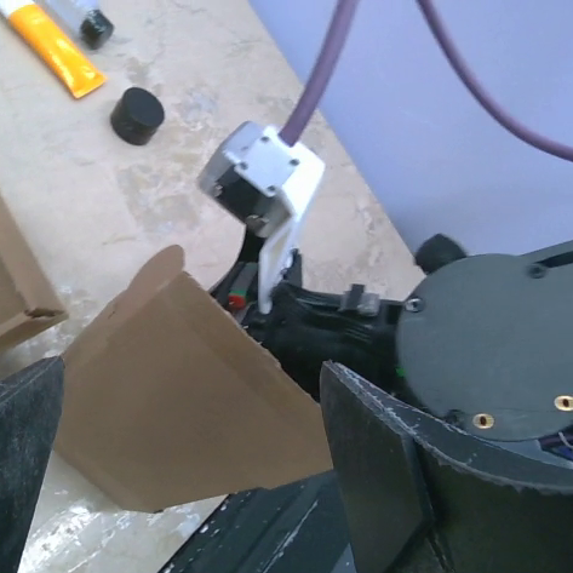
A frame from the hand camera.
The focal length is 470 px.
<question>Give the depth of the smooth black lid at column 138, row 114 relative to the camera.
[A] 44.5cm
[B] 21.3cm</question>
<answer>[A] 44.5cm</answer>
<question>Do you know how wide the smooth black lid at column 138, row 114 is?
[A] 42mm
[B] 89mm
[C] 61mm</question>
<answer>[A] 42mm</answer>
